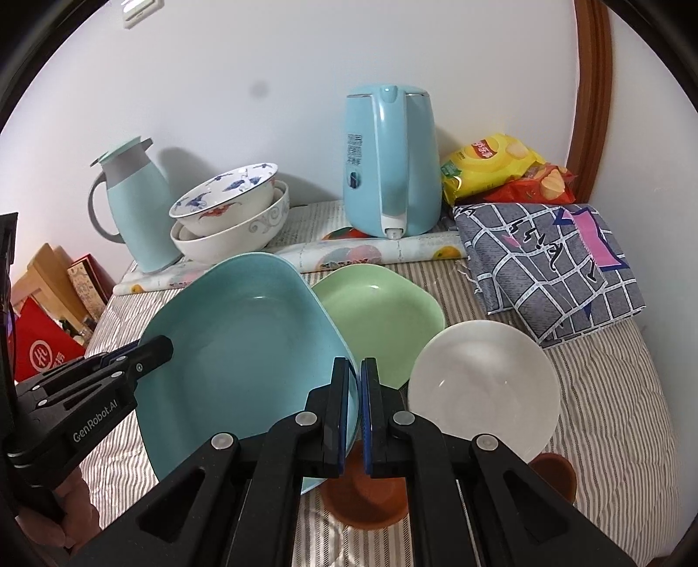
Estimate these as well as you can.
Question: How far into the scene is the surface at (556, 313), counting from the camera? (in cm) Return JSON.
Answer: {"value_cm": 19.4}

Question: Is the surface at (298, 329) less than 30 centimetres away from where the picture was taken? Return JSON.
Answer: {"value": true}

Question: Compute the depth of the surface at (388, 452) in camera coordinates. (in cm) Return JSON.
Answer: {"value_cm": 6.7}

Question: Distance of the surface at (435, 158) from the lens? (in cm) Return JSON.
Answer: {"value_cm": 30.5}

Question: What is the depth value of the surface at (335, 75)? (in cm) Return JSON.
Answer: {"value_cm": 30.9}

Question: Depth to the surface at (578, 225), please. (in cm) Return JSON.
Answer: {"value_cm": 25.5}

